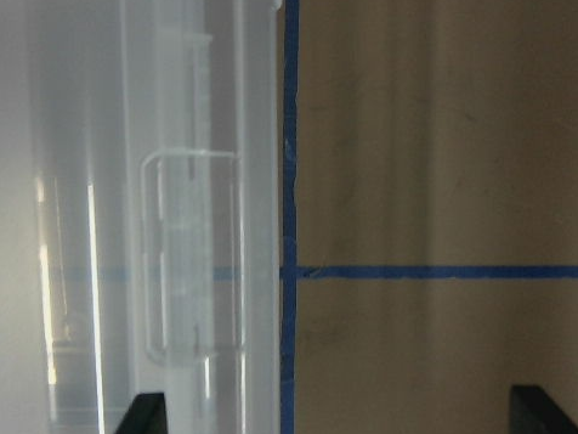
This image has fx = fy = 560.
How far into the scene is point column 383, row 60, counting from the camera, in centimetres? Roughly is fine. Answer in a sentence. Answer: From the lens, point column 383, row 60 is about 40 cm away.
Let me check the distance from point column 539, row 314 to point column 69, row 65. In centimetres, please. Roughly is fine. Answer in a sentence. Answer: A string stretched from point column 539, row 314 to point column 69, row 65 would measure 38 cm.
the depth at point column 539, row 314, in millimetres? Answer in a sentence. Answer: From where the picture was taken, point column 539, row 314 is about 428 mm away.
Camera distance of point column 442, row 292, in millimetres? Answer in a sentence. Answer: Measured from the camera, point column 442, row 292 is 423 mm away.
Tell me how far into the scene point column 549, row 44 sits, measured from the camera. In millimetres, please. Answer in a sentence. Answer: The range from the camera to point column 549, row 44 is 398 mm.
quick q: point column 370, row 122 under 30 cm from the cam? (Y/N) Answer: N.
